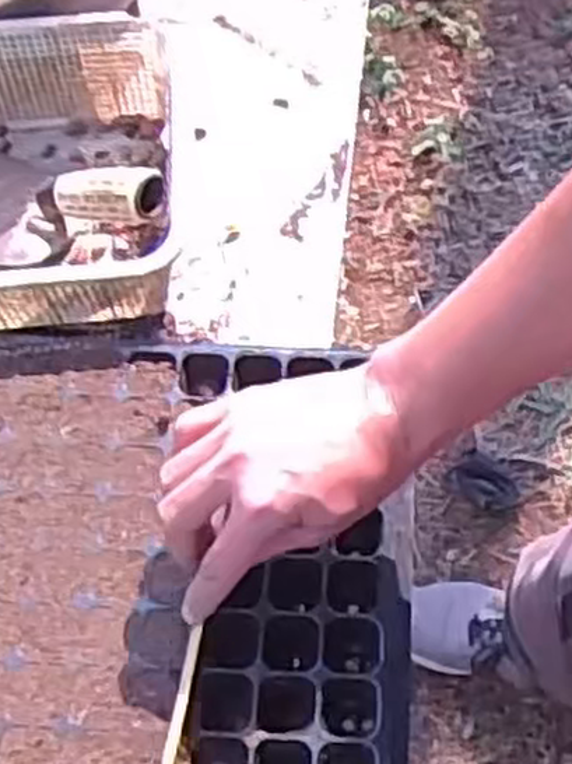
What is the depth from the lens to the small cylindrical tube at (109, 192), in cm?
61.2
